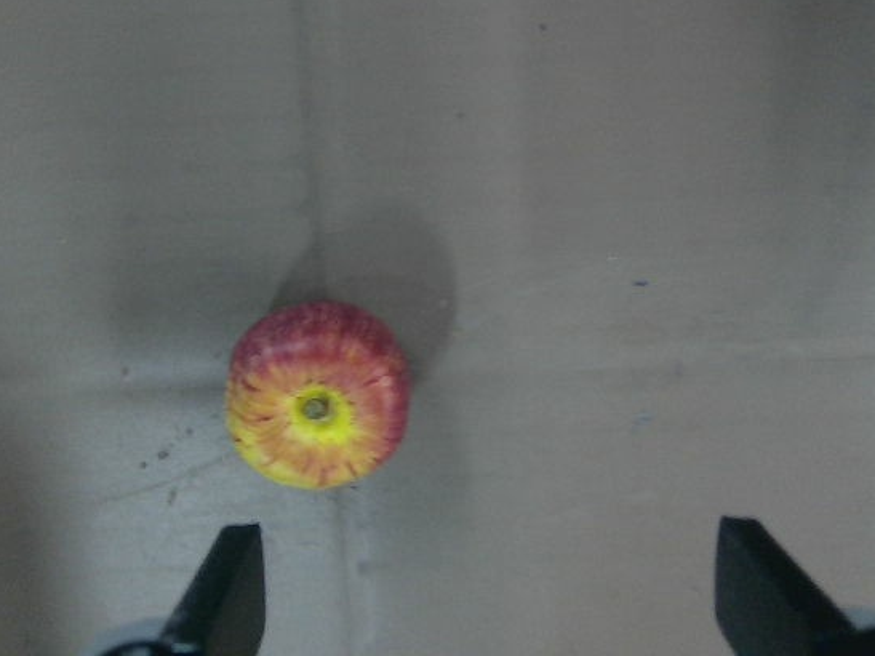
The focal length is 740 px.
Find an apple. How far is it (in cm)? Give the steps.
Pixel: (319, 375)
Edges: (318, 301), (318, 488)
Apparent size = 488 − 301 = 187 px
Real size ≈ 6.7 cm
Depth = focal length × real size ÷ apparent size = 740 × 6.7 ÷ 187 = 26.5 cm
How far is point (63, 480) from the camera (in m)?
0.325
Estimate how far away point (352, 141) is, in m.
0.304
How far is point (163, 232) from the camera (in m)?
0.309
